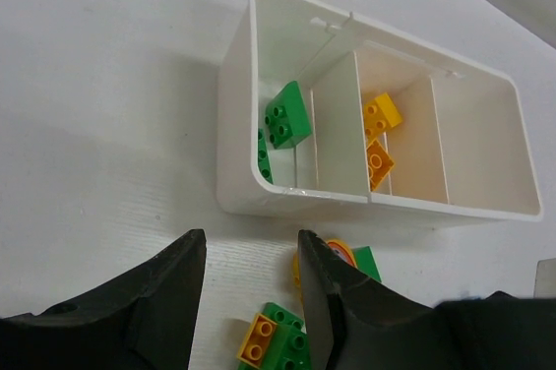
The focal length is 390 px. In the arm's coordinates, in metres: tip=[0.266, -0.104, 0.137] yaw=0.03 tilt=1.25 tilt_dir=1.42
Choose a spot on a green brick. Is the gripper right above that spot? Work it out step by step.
Green brick: at (287, 124)
Where the gripper would land: (173, 275)
Error right in the picture ≈ 0.073 m
Error up in the picture ≈ 0.116 m
Picture right, in the arm's axes = (cos(yaw), sin(yaw)) = (cos(0.03), sin(0.03)) = (1.000, 0.030)
Picture up, in the arm's axes = (-sin(yaw), cos(yaw)) = (-0.030, 1.000)
Move = error right × picture right + error up × picture up = 0.073 × (1.000, 0.030) + 0.116 × (-0.030, 1.000) = (0.070, 0.118) m
Target = tip + move = (0.266, -0.104) + (0.070, 0.118) = (0.336, 0.014) m
Distance to move = √(0.070² + 0.118²) = 0.137 m
Lined up (within 0.02 m)? 0.137 ≥ 0.02, so no
